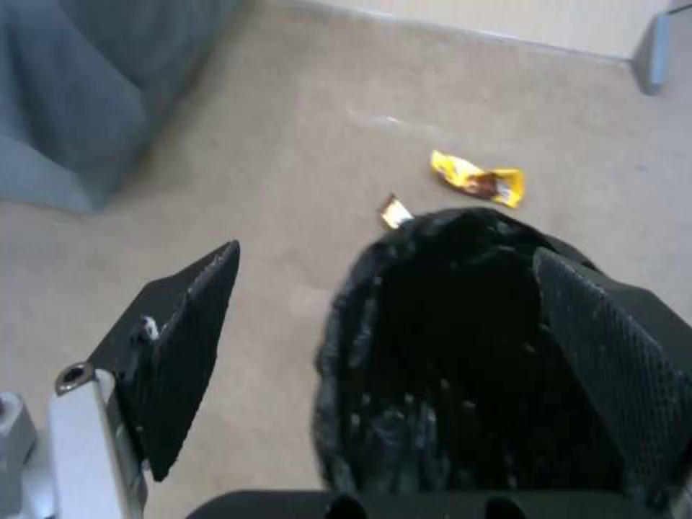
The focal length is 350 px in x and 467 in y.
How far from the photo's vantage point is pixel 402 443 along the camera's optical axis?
0.46 meters

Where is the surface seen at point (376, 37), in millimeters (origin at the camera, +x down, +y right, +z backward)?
(-479, 82, -1001)

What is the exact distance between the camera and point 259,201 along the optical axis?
667 mm

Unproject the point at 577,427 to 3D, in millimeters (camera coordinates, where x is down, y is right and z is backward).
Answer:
(115, 215, -330)

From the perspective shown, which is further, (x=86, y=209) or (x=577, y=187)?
(x=577, y=187)

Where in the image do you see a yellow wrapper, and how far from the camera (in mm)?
[478, 178], 695 mm

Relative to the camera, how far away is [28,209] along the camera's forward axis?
632 mm

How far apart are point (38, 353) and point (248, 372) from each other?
0.30 meters

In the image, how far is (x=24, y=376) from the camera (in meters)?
0.48

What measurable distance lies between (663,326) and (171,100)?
89.7 centimetres

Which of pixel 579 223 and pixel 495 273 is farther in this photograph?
pixel 579 223

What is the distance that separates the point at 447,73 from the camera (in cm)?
92.3

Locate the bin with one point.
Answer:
[432,347]

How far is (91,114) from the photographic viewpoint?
1.658 ft

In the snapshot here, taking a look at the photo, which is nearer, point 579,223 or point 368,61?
point 579,223

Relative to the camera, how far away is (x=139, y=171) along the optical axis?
0.70 meters

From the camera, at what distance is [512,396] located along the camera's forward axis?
1.310ft

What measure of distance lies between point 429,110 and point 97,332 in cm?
73.7

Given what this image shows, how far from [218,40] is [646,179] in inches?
41.54
